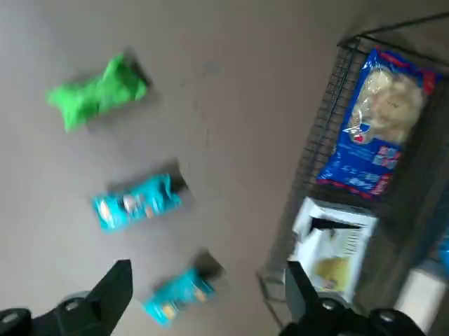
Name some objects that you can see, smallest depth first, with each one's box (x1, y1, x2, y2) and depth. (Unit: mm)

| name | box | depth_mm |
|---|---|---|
| green snack packet | [47, 55, 147, 132] | 362 |
| blue cracker bag | [317, 48, 437, 199] | 369 |
| blue snack packet | [92, 173, 182, 232] | 402 |
| blue snack packet | [142, 269, 215, 327] | 432 |
| black wire basket | [257, 13, 449, 326] | 453 |

